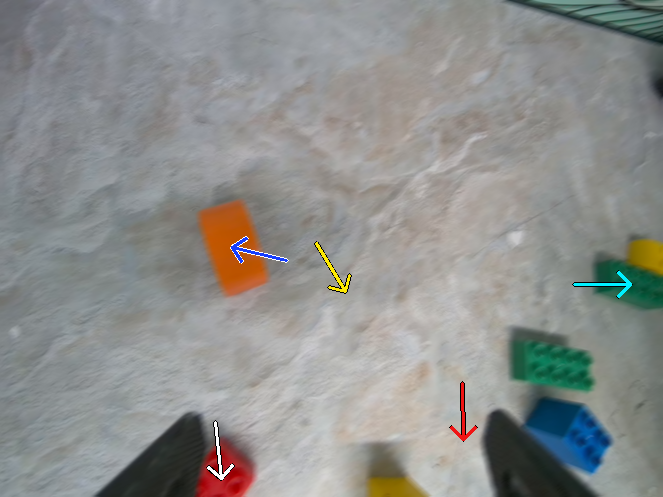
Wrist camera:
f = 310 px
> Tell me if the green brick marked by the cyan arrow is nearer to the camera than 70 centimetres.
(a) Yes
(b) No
a
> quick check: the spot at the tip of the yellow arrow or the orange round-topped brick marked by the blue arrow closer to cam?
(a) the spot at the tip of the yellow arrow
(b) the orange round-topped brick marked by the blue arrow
b
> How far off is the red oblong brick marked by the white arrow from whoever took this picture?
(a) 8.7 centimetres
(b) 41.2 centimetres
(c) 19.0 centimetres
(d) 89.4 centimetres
c
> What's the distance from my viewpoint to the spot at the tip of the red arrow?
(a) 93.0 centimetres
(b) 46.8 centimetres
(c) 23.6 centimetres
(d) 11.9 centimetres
c
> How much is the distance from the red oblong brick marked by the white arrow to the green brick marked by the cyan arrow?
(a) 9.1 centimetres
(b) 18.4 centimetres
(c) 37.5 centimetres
c
